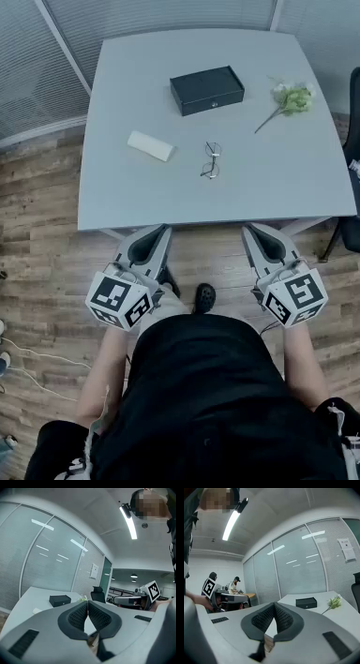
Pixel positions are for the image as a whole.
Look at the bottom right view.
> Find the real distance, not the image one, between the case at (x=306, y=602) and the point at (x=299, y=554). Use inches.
39.7in
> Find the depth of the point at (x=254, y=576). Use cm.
206.8cm
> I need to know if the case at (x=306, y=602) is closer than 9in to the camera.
no
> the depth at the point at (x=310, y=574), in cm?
92.5cm
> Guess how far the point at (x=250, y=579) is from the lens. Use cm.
223.1cm
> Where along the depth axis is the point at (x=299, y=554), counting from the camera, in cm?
105.5cm
